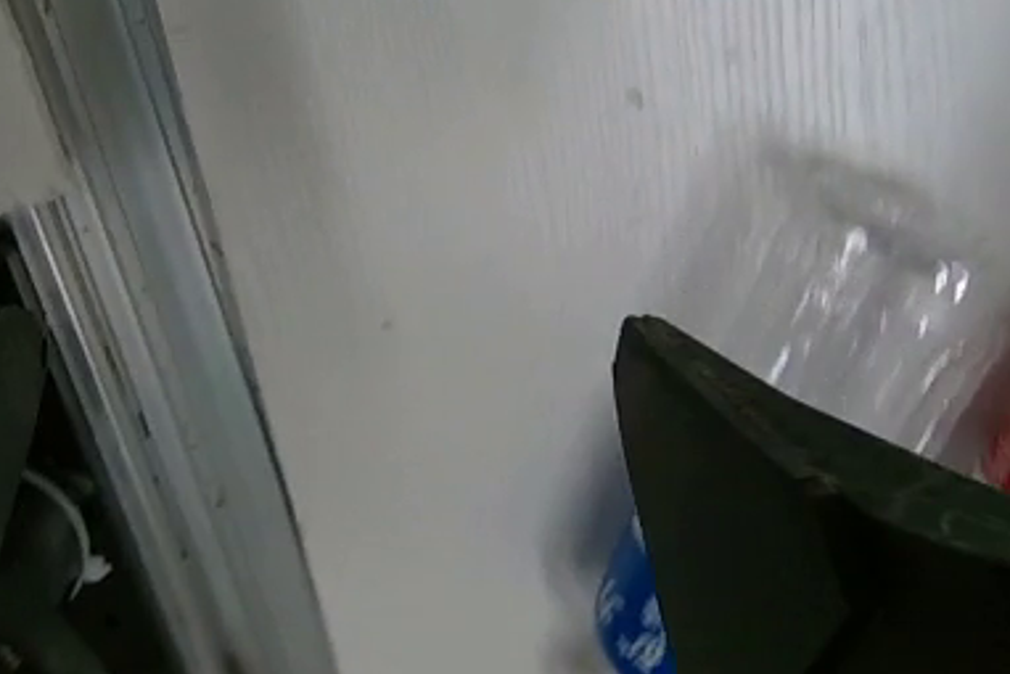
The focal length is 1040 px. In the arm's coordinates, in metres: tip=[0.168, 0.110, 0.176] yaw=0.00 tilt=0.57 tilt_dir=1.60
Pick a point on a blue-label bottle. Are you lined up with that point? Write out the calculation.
Blue-label bottle: at (633, 619)
Spot straight below the gripper: (361, 97)
Error right in the picture: about 0.083 m
Error up in the picture: about -0.149 m
Picture right, in the arm's axes = (cos(yaw), sin(yaw)) = (cos(0.00), sin(0.00)) = (1.000, 0.000)
Picture up, in the arm's axes = (-sin(yaw), cos(yaw)) = (0.000, 1.000)
Move = error right * picture right + error up * picture up = 0.083 * (1.000, 0.000) + (-0.149) * (0.000, 1.000) = (0.083, -0.149) m
Goal = tip + move = (0.168, 0.110) + (0.083, -0.149) = (0.251, -0.039) m
Length of the move = sqrt(0.083^2 + (-0.149)^2) = 0.171 m
Lined up (within 0.02 m)? 0.171 >= 0.02, so no
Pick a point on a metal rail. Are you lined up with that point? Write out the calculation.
Metal rail: at (130, 262)
Spot straight below the gripper: (361, 97)
Error right in the picture: about -0.075 m
Error up in the picture: about -0.057 m
Picture right, in the arm's axes = (cos(yaw), sin(yaw)) = (cos(0.00), sin(0.00)) = (1.000, 0.000)
Picture up, in the arm's axes = (-sin(yaw), cos(yaw)) = (0.000, 1.000)
Move = error right * picture right + error up * picture up = -0.075 * (1.000, 0.000) + (-0.057) * (0.000, 1.000) = (-0.075, -0.057) m
Goal = tip + move = (0.168, 0.110) + (-0.075, -0.057) = (0.093, 0.053) m
Length of the move = sqrt((-0.075)^2 + (-0.057)^2) = 0.094 m
Lined up (within 0.02 m)? 0.094 >= 0.02, so no
